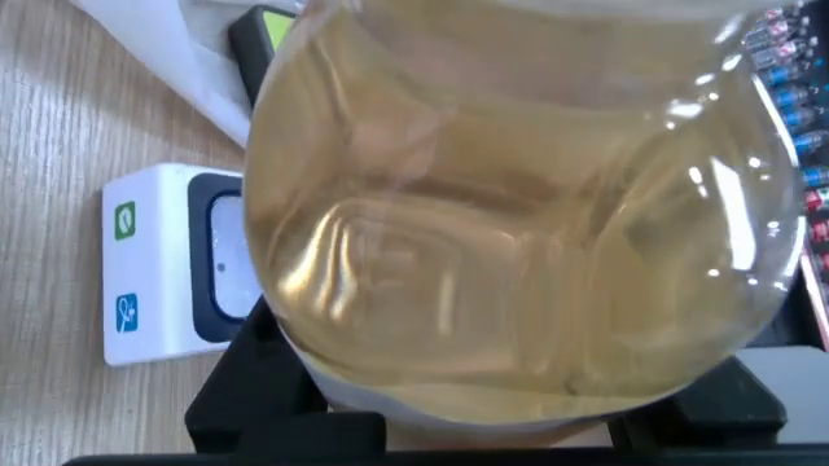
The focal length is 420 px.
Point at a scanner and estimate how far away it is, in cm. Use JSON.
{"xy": [169, 277], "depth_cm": 18.8}
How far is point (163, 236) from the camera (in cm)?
19.1
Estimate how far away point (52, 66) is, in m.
0.211
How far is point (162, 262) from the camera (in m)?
0.189
